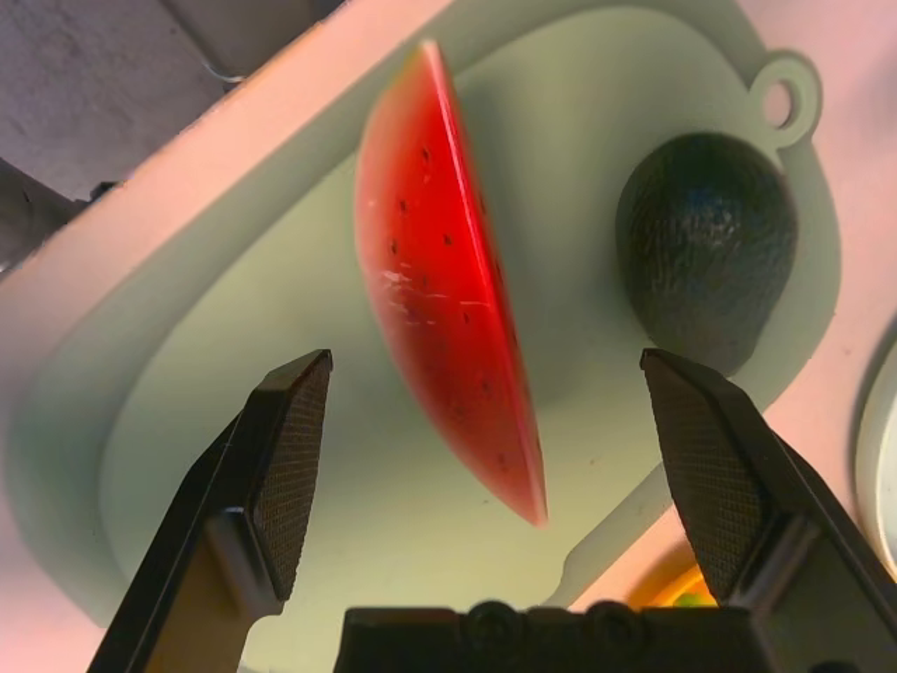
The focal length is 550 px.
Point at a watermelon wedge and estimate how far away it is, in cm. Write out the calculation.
Position in the image: (428, 260)
Edge pixels: (385, 91), (486, 487)
Size in the image = sqrt((486 - 385)**2 + (487 - 91)**2) = 409 px
Physical size ~ 11.7 cm
Depth = focal length * physical size / size in the image = 550 * 11.7 / 409 = 15.7 cm
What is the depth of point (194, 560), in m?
0.07
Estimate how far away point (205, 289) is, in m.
0.18
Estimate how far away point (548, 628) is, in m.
0.06
